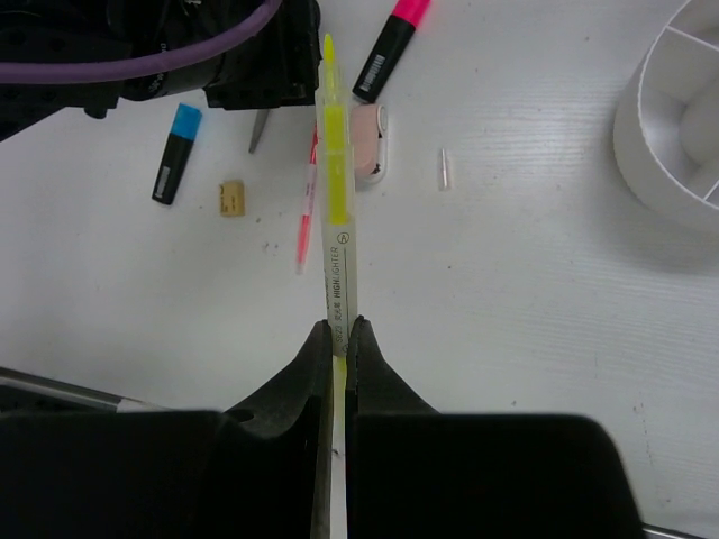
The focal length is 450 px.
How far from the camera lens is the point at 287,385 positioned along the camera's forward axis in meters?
0.090

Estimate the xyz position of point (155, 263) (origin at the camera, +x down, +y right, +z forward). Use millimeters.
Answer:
(-10, -223, 478)

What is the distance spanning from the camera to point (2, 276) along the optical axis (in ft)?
1.802

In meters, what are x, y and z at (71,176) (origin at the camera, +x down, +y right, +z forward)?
(-0.112, -0.341, 0.516)

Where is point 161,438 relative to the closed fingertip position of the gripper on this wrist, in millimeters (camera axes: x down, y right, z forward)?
(-7, -9, -117)

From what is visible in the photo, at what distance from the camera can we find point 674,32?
253 mm

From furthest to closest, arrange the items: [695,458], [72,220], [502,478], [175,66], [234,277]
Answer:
[72,220] → [234,277] → [695,458] → [175,66] → [502,478]

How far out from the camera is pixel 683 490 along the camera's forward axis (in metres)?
0.330

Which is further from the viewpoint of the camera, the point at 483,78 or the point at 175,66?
the point at 483,78

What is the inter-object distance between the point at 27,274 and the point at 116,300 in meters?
0.143

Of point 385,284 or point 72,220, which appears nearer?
point 385,284

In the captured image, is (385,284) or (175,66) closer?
(175,66)

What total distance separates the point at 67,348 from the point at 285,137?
36.0 cm

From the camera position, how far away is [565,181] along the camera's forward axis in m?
0.357

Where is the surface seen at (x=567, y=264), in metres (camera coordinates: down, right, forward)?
(-0.006, 0.166, 0.356)

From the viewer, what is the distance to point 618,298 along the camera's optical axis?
345 mm

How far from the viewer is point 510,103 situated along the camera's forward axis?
371 mm

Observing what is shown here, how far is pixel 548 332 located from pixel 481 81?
0.219 meters

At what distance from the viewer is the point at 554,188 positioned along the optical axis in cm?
36.0

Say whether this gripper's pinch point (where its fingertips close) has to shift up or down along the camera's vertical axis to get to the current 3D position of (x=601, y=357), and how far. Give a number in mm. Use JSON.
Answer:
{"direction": "down", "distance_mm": 48}

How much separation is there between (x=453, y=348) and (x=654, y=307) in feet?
0.517

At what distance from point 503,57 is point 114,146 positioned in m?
0.421

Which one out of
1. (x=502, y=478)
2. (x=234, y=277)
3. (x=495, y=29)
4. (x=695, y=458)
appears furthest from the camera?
(x=234, y=277)

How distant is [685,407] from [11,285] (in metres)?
0.717

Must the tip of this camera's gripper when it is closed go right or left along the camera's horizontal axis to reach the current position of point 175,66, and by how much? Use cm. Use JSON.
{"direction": "left", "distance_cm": 8.4}

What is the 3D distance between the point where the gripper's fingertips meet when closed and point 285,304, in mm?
290

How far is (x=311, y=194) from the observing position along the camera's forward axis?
422mm
